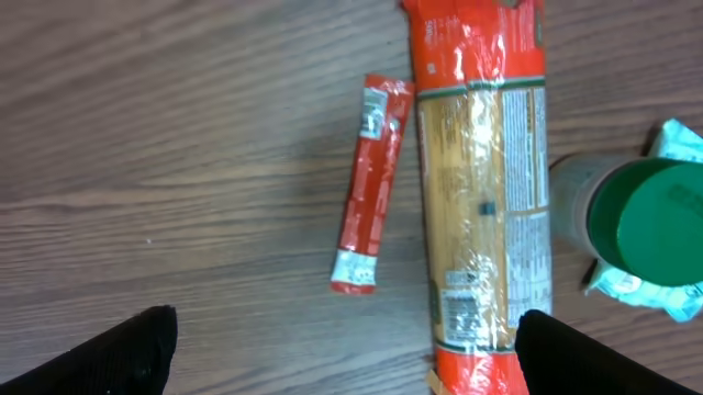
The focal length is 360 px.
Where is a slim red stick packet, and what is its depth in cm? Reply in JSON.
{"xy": [368, 198], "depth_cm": 25.1}
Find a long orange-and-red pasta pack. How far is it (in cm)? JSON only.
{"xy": [482, 188], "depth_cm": 22.5}
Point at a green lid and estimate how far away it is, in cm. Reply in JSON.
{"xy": [648, 229], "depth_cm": 17.9}
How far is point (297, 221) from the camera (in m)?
0.265
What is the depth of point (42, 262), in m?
0.272
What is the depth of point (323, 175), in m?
0.259
